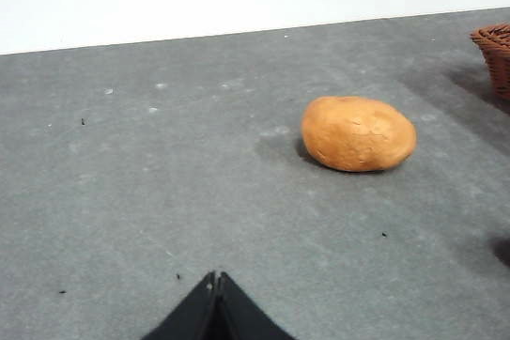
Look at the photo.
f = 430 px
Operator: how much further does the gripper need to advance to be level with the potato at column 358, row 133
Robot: 0.22 m
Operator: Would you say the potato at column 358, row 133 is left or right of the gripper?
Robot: right
